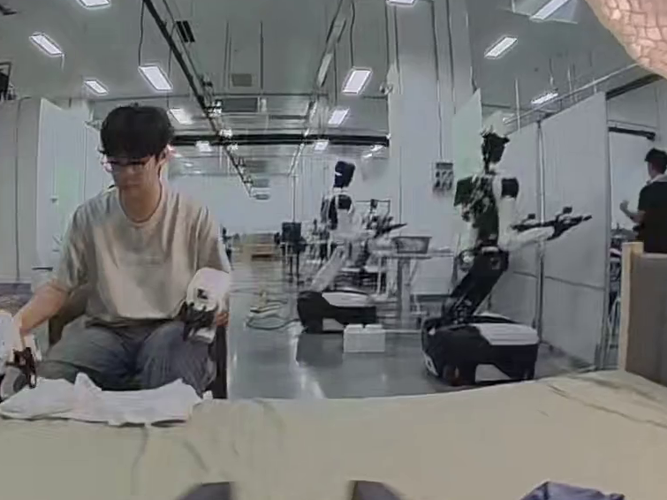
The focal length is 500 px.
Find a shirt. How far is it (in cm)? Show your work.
Pixel: (137, 271)
Opposite edges: (88, 295), (194, 201)
Apparent size = sqrt((194 - 88)^2 + (295 - 201)^2) = 142 px
Actual size ≈ 46.0 cm
Depth = focal length * actual size / apparent size = 500 * 46.0 / 142 = 162.0 cm
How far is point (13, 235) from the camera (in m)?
6.363
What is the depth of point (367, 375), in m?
3.127
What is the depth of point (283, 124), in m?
8.367
